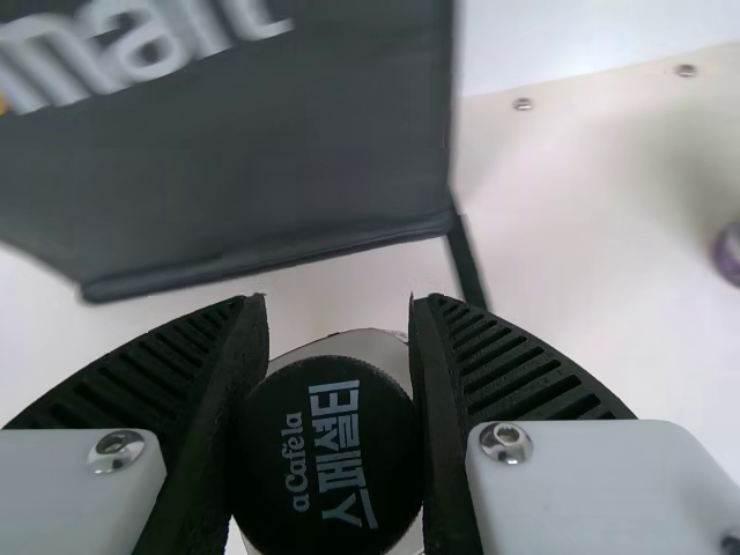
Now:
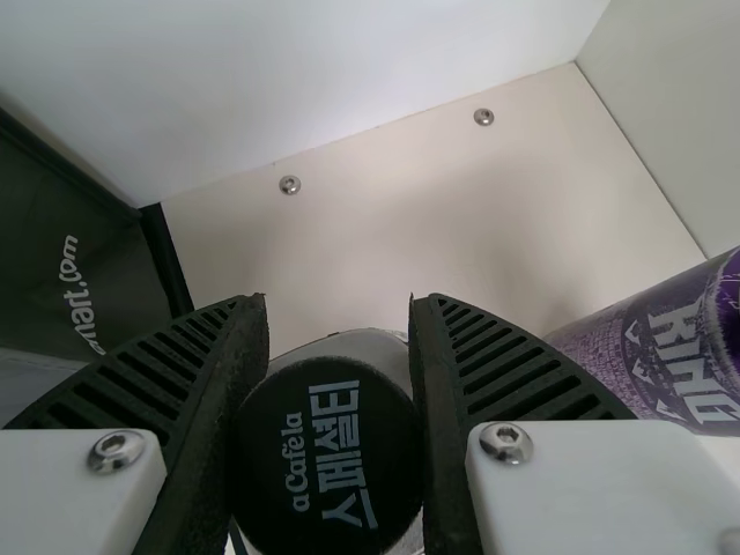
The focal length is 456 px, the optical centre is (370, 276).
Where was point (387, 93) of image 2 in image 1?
[613, 40]
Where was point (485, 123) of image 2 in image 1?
[685, 75]
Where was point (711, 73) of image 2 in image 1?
out of view
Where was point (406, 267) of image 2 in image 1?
[612, 166]
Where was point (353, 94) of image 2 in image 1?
[589, 36]
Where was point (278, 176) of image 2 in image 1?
[515, 97]
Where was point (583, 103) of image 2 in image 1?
out of view
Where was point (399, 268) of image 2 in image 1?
[607, 166]
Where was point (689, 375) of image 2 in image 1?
out of view
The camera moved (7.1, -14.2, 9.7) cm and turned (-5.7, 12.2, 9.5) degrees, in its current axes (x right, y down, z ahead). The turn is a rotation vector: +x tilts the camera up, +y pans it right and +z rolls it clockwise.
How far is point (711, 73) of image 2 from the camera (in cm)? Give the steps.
In image 1: out of view, so can't triangulate
Depth by eye: about 24.3 cm
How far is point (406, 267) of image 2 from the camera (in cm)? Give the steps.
In image 1: (612, 166)
Lens distortion: small
With the camera's turn undone = (612, 166) rotated by (5.7, -12.2, -9.5) degrees = (481, 98)
Shift in y = 98 - 267 = -169 px
Pixels from centre = 98 - 276 = -178 px
Depth = (focal length * move down - pixels from centre * move ahead) / shift = (456 * (-14.2) - (-178) * 9.7) / (-169) = (-6475.2 - (-1726.6)) / (-169) = -4748.6 / (-169) = 28.1 cm
